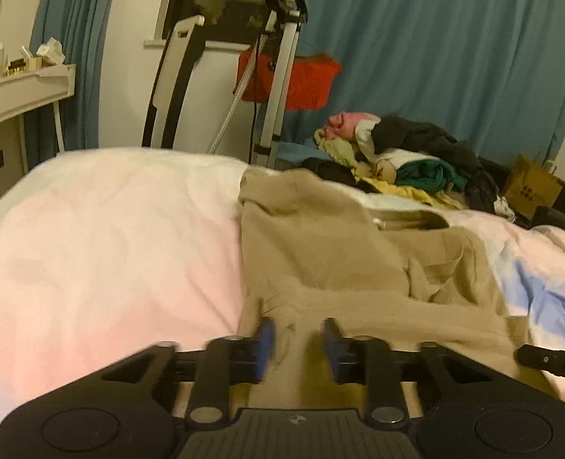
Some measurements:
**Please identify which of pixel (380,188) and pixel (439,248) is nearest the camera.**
pixel (439,248)

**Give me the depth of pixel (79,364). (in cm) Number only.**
15

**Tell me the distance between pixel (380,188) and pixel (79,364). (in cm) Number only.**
87

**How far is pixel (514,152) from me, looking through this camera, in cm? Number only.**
129

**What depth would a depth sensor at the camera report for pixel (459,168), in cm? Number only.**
102

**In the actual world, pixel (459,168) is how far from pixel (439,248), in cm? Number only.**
94

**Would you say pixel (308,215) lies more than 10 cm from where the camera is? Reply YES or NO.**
YES

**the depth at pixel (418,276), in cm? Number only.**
24

